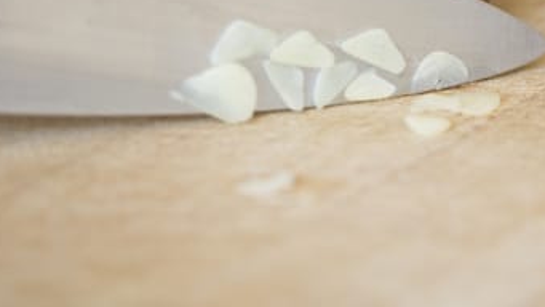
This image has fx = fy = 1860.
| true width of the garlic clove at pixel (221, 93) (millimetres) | 12 |
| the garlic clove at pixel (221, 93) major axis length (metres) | 0.018 |
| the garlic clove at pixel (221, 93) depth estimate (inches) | 15.5 |
